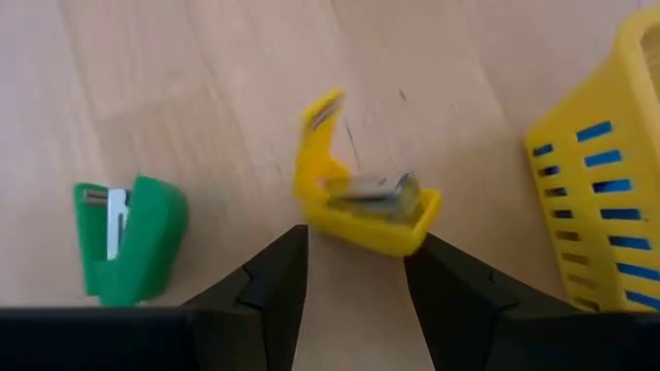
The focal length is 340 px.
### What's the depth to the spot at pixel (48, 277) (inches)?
Around 4.4 inches.

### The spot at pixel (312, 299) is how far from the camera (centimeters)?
Estimated at 11.4 centimeters.

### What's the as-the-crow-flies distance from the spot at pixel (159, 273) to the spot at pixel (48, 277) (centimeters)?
Around 4.3 centimeters.

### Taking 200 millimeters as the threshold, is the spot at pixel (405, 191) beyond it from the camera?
No.

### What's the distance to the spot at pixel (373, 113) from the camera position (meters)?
0.124 meters, roughly.

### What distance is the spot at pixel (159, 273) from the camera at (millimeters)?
It's roughly 102 millimeters from the lens.

